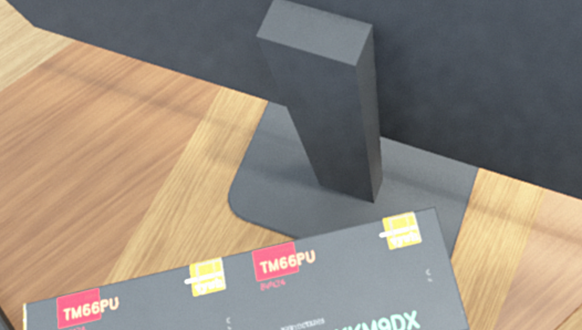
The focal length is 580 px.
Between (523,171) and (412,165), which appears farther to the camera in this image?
(412,165)

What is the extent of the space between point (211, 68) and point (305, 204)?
0.546 feet

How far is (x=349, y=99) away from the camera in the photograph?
33.3 cm

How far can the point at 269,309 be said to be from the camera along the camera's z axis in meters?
0.256

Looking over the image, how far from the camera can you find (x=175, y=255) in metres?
0.570

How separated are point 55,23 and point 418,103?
1.034 ft

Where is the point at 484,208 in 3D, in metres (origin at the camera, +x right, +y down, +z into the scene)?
(0.181, 0.041, 0.532)

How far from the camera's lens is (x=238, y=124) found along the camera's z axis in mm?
603

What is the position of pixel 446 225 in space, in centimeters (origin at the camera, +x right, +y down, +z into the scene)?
(14.2, 5.6, 52.4)

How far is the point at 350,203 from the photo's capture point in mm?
546

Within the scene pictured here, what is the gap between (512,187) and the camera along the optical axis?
0.534 m

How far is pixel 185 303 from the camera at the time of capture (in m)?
0.264

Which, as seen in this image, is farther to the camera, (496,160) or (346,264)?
(496,160)

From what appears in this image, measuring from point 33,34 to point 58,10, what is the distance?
1.106 meters

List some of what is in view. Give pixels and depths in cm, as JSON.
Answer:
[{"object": "monitor", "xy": [453, 34], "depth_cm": 27.7}, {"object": "box", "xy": [243, 320], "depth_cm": 25.7}]

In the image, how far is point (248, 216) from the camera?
1.834ft

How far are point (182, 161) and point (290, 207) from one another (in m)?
0.125
